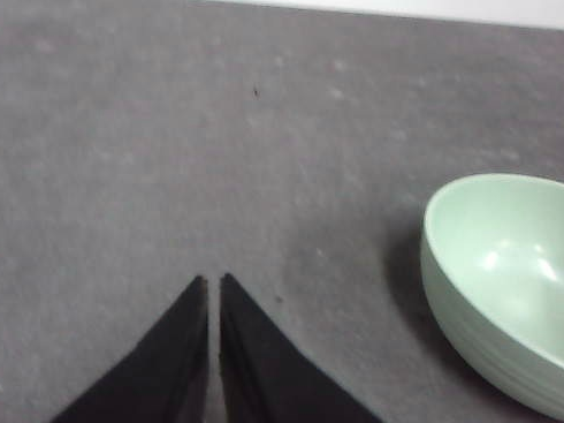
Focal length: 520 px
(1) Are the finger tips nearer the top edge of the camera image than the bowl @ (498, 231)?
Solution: no
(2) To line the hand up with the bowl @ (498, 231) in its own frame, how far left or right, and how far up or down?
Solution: right: 157 mm / down: 65 mm
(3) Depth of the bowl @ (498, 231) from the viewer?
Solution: approx. 292 mm
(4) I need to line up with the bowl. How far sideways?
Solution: right: 157 mm
